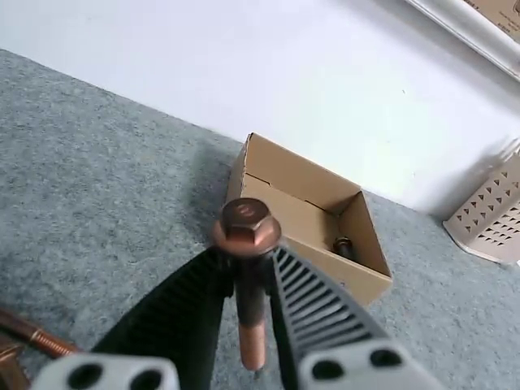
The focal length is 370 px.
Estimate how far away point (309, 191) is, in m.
0.450
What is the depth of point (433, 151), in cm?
56.9
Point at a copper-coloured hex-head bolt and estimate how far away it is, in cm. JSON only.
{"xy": [246, 231], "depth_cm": 10.9}
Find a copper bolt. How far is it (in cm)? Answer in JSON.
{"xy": [20, 328], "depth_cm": 19.5}
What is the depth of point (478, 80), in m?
0.503
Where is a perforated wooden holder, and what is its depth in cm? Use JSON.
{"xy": [484, 227], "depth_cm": 58.9}
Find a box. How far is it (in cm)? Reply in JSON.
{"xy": [318, 206], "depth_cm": 46.2}
